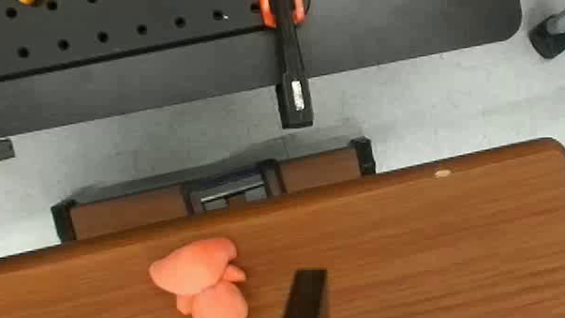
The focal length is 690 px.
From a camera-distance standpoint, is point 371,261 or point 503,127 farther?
point 503,127

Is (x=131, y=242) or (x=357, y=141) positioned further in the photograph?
(x=357, y=141)

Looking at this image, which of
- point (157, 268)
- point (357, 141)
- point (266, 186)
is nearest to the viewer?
point (157, 268)

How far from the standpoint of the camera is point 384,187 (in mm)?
463

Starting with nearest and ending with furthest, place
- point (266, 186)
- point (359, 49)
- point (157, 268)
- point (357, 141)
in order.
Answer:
point (157, 268) → point (359, 49) → point (266, 186) → point (357, 141)

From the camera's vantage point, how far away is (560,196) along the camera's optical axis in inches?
18.24

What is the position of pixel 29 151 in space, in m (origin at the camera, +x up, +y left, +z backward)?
(0.008, 0.401, -1.199)

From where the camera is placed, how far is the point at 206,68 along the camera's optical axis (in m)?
0.495

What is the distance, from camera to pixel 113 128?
119.9cm

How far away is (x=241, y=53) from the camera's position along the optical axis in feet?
1.623

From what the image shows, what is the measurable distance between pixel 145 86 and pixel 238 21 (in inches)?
3.09

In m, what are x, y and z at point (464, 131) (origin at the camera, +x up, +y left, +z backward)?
(0.050, -0.325, -1.207)

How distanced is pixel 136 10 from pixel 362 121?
764mm

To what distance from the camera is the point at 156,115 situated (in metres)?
1.200

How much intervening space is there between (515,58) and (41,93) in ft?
2.979

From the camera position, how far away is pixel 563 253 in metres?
0.469

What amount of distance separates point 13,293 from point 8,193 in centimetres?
78.5

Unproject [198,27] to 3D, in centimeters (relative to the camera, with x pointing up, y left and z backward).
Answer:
(8.6, 5.4, -48.0)

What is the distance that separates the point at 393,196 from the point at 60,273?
221mm

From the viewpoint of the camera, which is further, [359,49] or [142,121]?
[142,121]

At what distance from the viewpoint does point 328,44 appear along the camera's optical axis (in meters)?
0.489

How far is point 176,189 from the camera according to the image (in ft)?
3.559

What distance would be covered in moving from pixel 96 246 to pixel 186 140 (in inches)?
29.27
